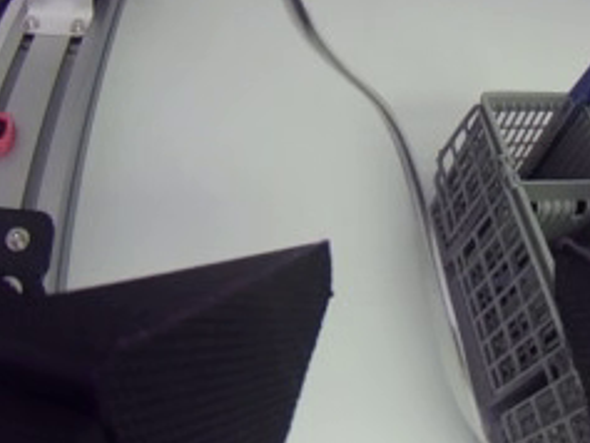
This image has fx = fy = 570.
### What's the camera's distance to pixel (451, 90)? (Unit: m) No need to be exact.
0.48 m.

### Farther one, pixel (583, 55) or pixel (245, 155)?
Pixel (583, 55).

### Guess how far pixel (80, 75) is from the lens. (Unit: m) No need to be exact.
0.37 m.

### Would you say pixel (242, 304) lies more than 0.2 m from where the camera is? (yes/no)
No.

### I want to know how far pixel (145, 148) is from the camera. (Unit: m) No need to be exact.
0.40 m.

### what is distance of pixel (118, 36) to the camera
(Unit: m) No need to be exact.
0.46 m.

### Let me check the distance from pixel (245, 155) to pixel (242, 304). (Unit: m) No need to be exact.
0.33 m.

